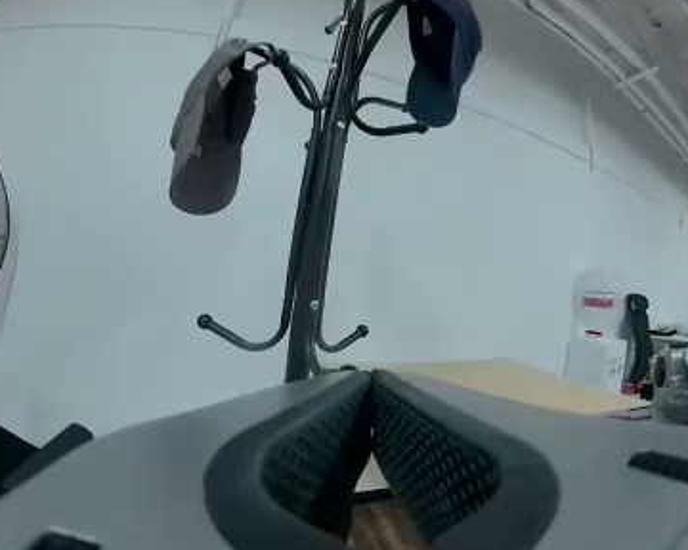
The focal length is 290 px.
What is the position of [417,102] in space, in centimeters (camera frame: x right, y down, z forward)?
(12.9, -30.8, 44.9)

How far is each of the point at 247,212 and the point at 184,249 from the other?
0.298 m

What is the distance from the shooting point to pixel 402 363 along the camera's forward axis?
1.385 metres

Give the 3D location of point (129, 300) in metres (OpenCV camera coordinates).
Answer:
(-0.875, 0.126, 1.062)

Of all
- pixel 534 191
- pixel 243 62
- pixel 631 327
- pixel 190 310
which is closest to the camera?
pixel 243 62

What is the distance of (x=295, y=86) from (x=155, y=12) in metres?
1.587

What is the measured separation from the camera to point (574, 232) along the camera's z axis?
67.13 inches

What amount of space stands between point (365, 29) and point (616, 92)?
353.4 cm

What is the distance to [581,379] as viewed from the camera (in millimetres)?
1562

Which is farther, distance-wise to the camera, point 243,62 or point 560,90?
point 560,90

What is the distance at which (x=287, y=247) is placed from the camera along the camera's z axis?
1217 millimetres

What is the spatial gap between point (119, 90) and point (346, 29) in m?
1.292

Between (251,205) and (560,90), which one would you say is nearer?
(251,205)

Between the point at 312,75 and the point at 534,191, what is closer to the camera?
the point at 312,75

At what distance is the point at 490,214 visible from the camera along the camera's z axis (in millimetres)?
1498

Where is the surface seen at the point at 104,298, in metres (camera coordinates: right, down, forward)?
(-0.985, 0.126, 1.033)

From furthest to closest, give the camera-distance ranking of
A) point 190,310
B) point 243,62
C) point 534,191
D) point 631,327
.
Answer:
point 631,327 → point 534,191 → point 190,310 → point 243,62

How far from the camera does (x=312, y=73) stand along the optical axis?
122.5 cm

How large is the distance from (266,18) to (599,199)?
270.9cm

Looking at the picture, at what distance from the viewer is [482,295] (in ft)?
4.895

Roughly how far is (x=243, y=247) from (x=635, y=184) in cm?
348.7

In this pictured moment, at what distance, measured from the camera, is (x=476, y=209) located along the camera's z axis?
1.473m

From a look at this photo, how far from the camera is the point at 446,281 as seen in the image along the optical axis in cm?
143.0
